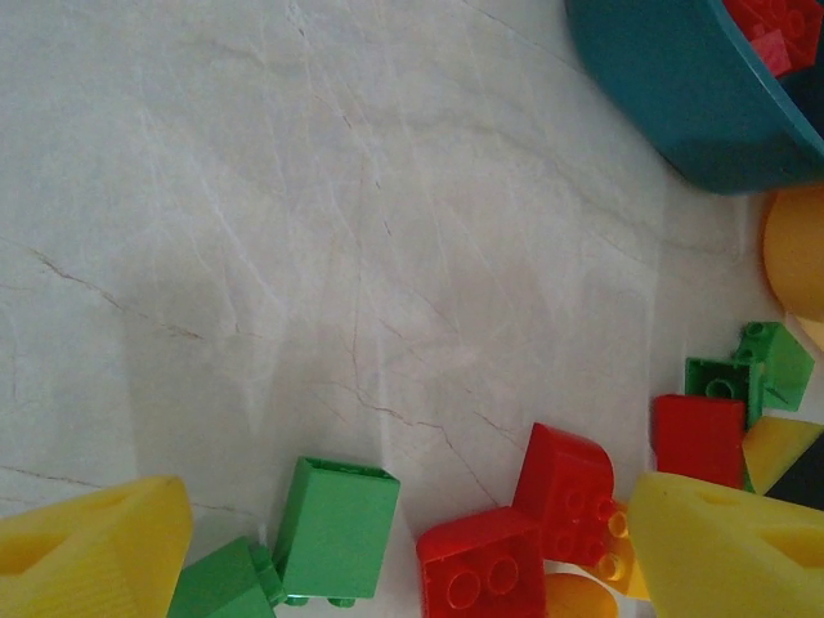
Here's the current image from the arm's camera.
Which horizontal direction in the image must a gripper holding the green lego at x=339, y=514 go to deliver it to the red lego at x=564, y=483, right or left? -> Right.
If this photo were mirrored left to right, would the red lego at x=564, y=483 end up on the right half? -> No.
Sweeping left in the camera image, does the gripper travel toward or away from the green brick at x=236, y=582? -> Toward.
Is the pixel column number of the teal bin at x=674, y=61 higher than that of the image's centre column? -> Yes.
